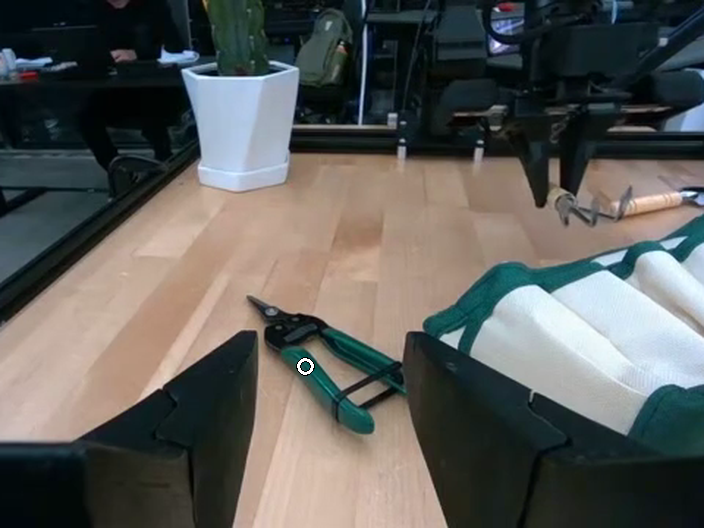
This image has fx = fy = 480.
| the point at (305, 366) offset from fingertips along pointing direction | 7 in. |
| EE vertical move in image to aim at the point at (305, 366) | Down. |
